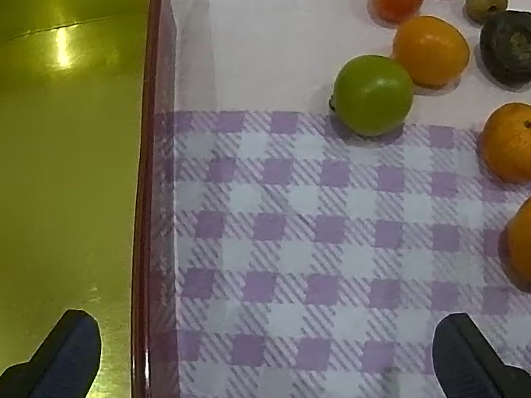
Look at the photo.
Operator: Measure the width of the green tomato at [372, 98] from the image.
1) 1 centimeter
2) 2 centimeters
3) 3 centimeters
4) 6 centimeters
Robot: 3
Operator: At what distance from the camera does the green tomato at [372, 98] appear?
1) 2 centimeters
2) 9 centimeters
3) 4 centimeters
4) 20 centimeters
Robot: 4
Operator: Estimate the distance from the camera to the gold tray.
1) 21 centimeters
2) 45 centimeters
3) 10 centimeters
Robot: 1
